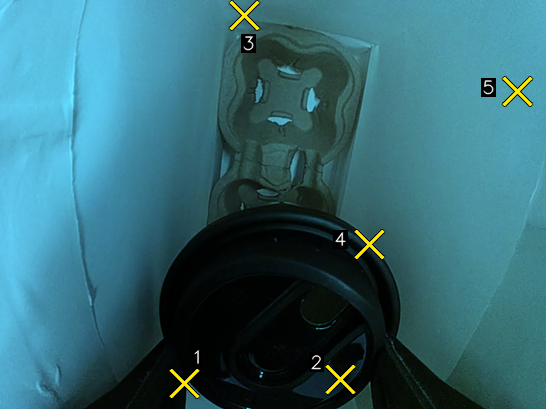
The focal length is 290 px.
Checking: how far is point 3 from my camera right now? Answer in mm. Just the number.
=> 151
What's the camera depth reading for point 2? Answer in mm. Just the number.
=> 84
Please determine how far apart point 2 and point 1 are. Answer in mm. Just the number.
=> 58
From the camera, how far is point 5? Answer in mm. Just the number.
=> 91
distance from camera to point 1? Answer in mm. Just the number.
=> 93
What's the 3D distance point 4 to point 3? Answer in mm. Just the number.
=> 150
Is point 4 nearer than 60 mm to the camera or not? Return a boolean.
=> False
